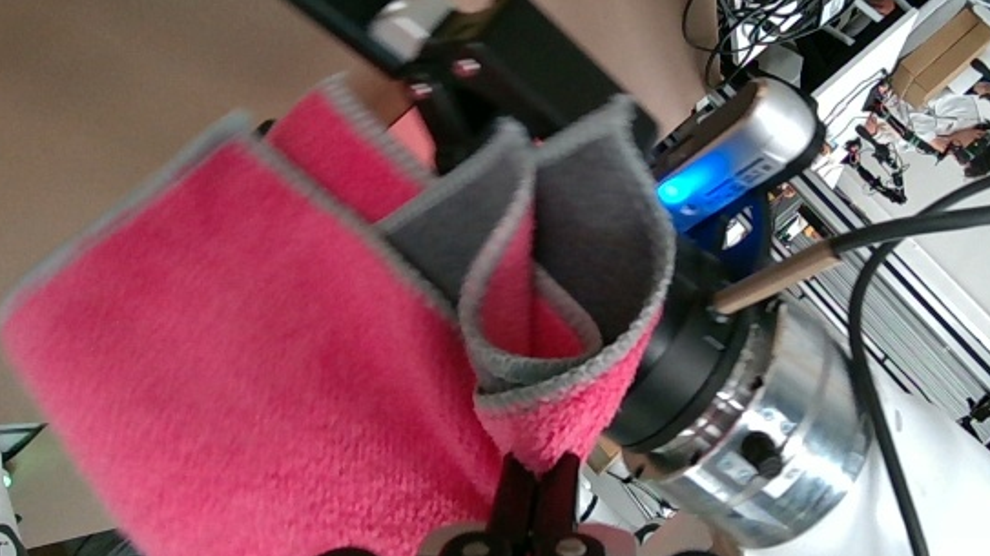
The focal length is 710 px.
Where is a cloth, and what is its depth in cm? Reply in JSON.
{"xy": [292, 356], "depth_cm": 18.8}
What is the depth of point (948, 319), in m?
1.202
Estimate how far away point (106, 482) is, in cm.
18.0
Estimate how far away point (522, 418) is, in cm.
14.7
